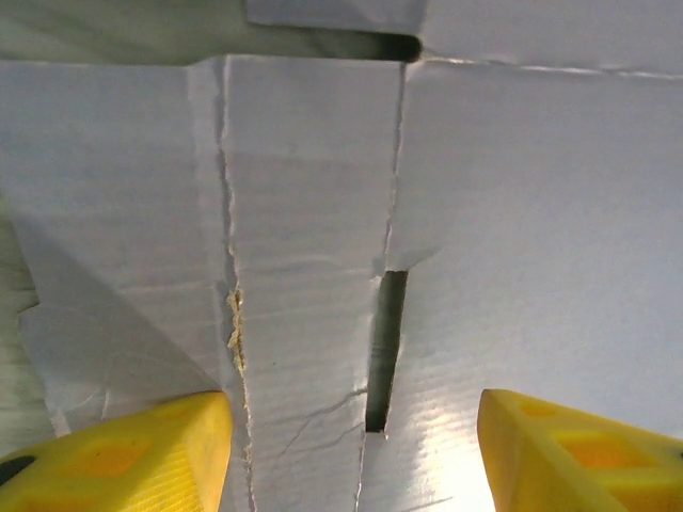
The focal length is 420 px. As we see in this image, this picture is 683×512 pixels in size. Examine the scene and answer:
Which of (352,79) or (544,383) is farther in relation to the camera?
(544,383)

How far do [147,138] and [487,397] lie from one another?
81 mm

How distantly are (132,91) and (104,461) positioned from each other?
0.198ft

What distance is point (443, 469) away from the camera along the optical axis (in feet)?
0.438

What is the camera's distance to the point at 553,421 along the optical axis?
0.238ft

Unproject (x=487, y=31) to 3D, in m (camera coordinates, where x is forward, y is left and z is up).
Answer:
(0.076, -0.026, 0.042)

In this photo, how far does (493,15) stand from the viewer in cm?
7.6

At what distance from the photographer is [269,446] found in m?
0.106

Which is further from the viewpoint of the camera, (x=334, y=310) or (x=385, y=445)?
(x=385, y=445)

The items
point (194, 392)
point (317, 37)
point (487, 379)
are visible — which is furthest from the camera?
point (487, 379)

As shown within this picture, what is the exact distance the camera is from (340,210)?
0.082m

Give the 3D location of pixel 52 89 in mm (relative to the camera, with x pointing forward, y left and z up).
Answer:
(60, 43, 24)

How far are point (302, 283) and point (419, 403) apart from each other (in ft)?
0.176

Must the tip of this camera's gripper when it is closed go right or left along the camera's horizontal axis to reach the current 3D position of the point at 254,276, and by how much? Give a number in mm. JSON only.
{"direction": "left", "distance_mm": 20}

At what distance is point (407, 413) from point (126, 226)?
8.6 cm

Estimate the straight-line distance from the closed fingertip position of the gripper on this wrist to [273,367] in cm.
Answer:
2.1

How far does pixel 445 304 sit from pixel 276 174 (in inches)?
1.95

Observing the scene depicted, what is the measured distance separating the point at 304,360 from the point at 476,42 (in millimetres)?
74

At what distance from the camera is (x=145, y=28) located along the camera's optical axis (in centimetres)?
6.1

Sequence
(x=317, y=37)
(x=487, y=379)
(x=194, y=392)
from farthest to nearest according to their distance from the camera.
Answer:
1. (x=487, y=379)
2. (x=194, y=392)
3. (x=317, y=37)

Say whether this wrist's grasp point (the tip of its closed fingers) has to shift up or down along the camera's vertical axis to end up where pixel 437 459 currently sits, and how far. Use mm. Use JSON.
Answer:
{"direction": "down", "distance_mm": 28}

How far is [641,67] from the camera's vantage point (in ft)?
0.298

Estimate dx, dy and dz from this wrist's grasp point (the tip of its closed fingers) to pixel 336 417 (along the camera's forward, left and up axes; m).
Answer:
(0.016, 0.004, -0.007)

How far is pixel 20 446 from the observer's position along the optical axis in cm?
8.4

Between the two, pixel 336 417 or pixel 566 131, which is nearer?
pixel 566 131

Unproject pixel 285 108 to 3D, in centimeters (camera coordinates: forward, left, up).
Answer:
(7.2, 1.1, 2.6)

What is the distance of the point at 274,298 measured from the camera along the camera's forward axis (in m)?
0.087
